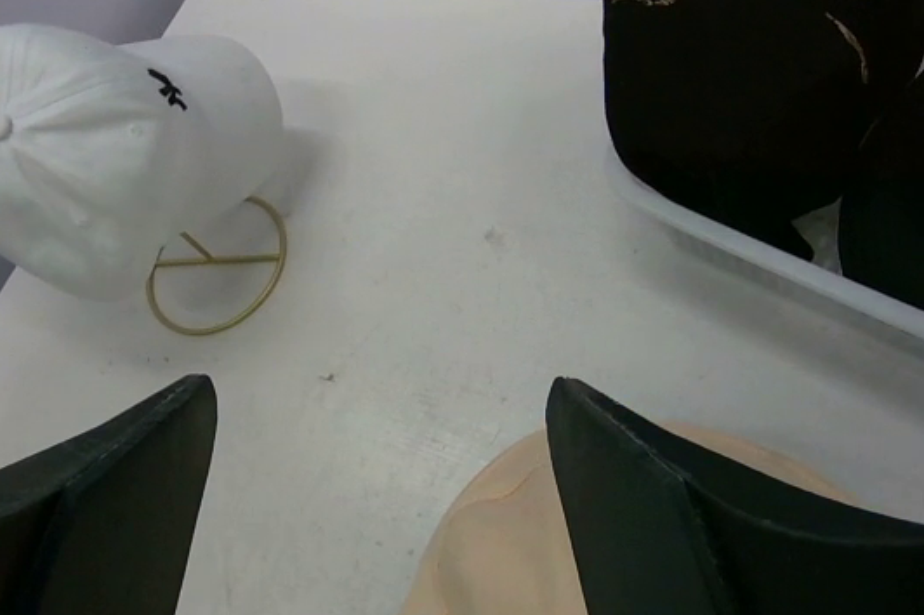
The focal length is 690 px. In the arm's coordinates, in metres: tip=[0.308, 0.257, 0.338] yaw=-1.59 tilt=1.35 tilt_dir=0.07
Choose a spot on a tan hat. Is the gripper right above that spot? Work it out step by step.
Tan hat: at (513, 593)
Going straight down, the gripper lands at: (488, 487)
Gap right in the picture ≈ 0.012 m
Gap up in the picture ≈ -0.038 m
Picture right, in the arm's axes = (cos(yaw), sin(yaw)) = (cos(-1.59), sin(-1.59)) = (-0.019, -1.000)
Picture up, in the arm's axes = (-sin(yaw), cos(yaw)) = (1.000, -0.019)
Move = gap right × picture right + gap up × picture up = 0.012 × (-0.019, -1.000) + (-0.038) × (1.000, -0.019) = (-0.038, -0.011) m
Goal = tip + move = (0.308, 0.257) + (-0.038, -0.011) = (0.270, 0.246) m
Distance to move = √((-0.038)² + (-0.011)²) = 0.040 m
Lined up (within 0.02 m)? 0.040 ≥ 0.02, so no
